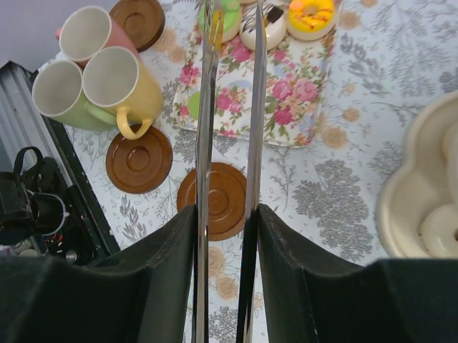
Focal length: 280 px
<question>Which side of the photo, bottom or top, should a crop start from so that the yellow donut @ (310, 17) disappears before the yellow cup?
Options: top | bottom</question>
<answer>top</answer>
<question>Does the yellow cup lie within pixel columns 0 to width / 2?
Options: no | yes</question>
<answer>yes</answer>
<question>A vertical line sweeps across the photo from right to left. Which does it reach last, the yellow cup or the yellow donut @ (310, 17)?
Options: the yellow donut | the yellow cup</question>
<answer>the yellow cup</answer>
